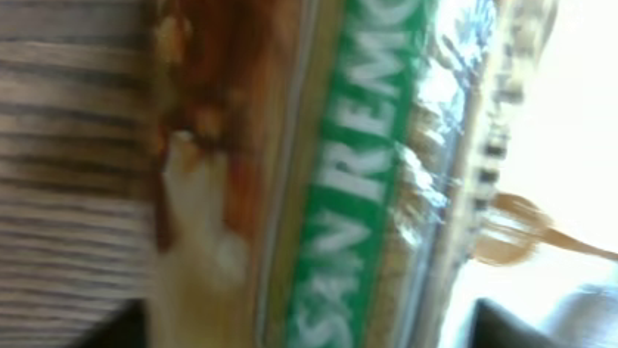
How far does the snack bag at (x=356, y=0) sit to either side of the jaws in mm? right by 9
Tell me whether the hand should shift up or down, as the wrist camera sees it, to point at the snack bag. up
